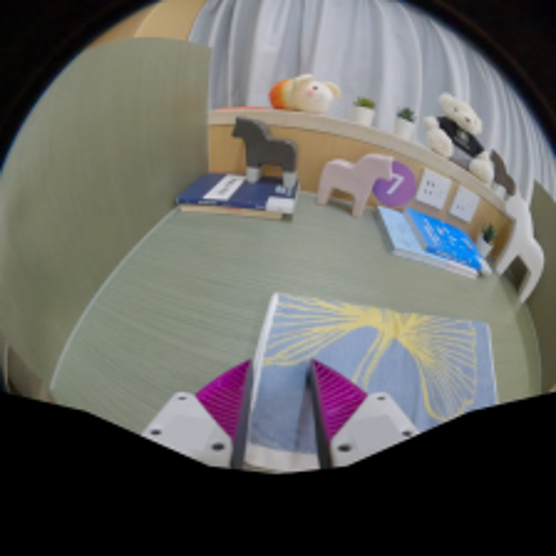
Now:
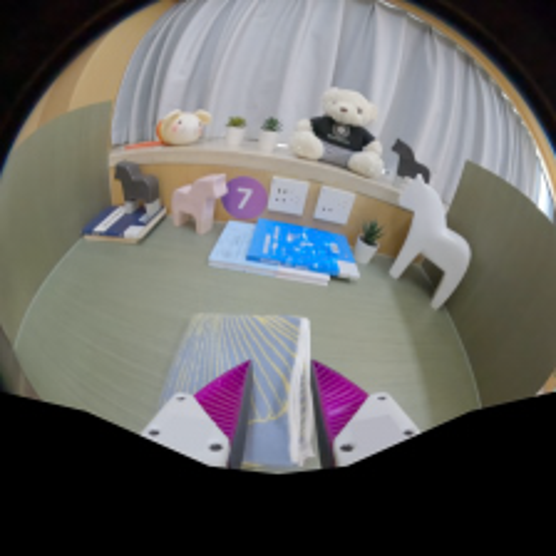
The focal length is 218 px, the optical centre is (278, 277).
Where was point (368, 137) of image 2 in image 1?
[479, 147]
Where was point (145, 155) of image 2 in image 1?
[272, 115]
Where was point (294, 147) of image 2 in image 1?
[434, 143]
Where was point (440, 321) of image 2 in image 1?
[523, 313]
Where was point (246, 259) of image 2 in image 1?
[425, 250]
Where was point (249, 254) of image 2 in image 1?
[426, 245]
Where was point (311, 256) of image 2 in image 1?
[462, 251]
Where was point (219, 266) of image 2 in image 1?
[402, 255]
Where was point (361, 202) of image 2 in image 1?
[481, 204]
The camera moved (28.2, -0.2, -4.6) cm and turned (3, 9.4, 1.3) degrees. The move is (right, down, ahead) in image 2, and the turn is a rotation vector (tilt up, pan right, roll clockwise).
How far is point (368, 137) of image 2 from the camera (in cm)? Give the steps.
Same point in image 1: (479, 147)
Lens distortion: too large to triangulate
Depth by eye ≈ 45.3 cm
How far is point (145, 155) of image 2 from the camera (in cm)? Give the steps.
Same point in image 1: (272, 115)
Lens distortion: too large to triangulate
Depth by eye ≈ 43.7 cm
